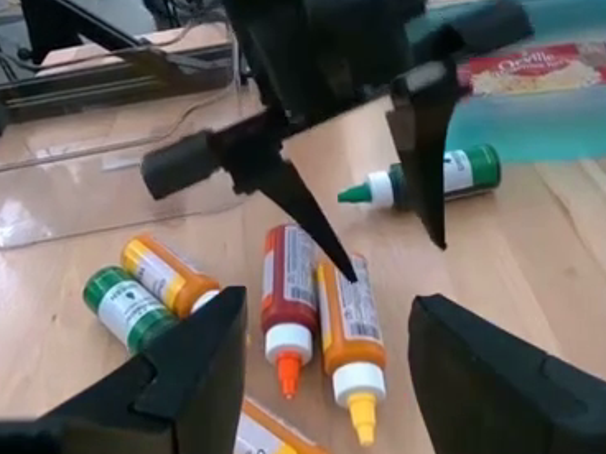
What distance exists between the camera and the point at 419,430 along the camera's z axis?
0.29m

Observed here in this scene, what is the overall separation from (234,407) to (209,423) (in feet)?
0.06

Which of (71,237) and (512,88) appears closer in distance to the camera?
(71,237)

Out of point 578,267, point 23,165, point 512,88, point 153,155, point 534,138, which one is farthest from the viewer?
point 512,88

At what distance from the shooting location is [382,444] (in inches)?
11.29

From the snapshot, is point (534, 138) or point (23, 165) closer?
point (23, 165)

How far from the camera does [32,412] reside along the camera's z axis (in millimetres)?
327

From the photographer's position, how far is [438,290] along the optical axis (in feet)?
1.17

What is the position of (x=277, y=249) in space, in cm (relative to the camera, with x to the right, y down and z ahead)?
(-1.7, 1.4, 35.3)

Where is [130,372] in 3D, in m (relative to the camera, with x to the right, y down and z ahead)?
(-0.022, 0.019, 0.067)

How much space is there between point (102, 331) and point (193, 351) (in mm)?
320

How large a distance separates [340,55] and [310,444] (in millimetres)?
184

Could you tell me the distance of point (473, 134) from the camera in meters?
0.41

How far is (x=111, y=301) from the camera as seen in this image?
0.34 metres

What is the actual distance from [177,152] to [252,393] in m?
0.16

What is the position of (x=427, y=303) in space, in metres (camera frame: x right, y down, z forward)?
(0.022, 0.014, 0.098)

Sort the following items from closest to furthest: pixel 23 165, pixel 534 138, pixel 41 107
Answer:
pixel 23 165, pixel 534 138, pixel 41 107

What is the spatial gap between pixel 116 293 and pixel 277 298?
0.356 feet

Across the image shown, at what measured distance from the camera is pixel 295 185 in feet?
0.80

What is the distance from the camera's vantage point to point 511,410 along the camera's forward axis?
0.226ft

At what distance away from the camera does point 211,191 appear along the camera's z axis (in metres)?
0.44

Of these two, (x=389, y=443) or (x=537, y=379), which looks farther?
(x=389, y=443)

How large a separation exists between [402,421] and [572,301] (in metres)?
0.13
